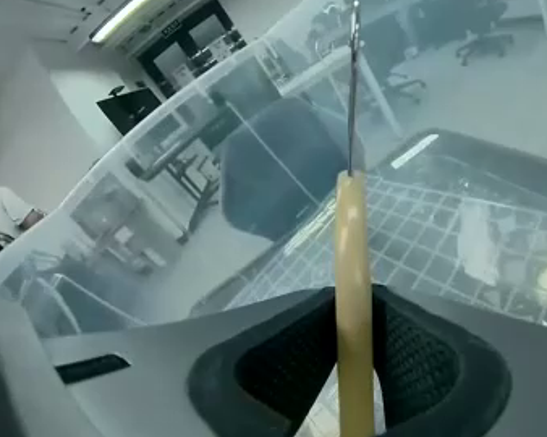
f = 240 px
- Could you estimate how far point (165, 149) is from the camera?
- About 1.1 feet from the camera.
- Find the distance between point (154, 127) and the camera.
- That's 1.1 feet.
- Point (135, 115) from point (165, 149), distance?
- Close to 10.1 feet.
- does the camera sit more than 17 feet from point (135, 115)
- No
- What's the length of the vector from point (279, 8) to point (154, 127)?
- roughly 16.0 feet
